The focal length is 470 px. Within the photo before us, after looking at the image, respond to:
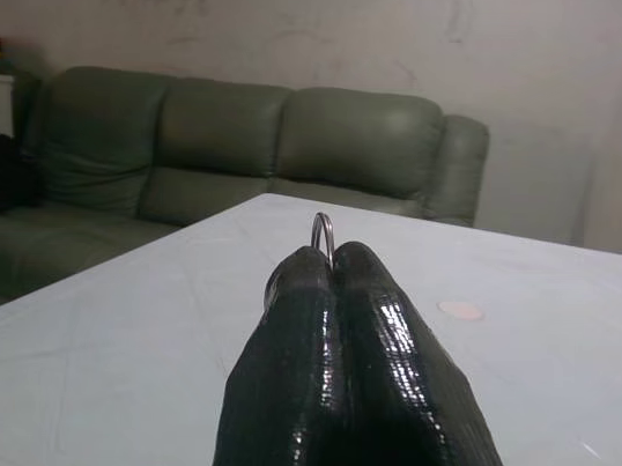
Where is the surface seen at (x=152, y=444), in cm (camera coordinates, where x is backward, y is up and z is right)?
(-26.8, -12.5, -9.4)

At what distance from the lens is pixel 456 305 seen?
51.3cm

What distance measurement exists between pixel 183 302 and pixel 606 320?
458mm

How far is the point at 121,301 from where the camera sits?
42.7 centimetres

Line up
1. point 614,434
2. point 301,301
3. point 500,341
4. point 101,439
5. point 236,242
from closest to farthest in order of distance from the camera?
point 301,301
point 101,439
point 614,434
point 500,341
point 236,242

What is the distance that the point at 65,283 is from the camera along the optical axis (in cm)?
44.4

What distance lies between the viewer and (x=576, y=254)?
882 mm

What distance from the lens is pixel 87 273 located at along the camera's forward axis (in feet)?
1.551

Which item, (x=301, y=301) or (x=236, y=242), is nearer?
(x=301, y=301)

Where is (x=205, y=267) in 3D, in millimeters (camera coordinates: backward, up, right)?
(-530, -40, -122)

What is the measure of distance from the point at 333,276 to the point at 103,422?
25.6cm

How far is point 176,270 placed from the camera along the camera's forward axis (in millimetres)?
513

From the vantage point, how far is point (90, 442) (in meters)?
0.262

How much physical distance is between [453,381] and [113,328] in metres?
0.370

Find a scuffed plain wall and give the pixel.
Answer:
(266, 21)

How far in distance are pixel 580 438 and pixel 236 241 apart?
0.442m

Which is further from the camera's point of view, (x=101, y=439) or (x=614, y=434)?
(x=614, y=434)

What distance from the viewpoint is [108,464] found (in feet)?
0.816
